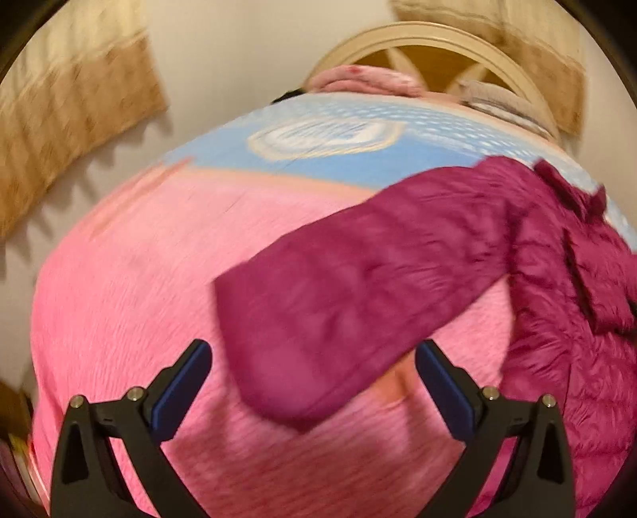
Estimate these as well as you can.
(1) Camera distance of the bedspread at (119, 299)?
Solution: 0.182 m
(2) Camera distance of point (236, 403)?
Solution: 0.122 m
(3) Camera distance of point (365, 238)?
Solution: 0.190 m
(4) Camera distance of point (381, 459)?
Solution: 0.096 m
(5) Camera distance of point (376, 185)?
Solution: 0.278 m
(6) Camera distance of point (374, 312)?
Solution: 0.137 m
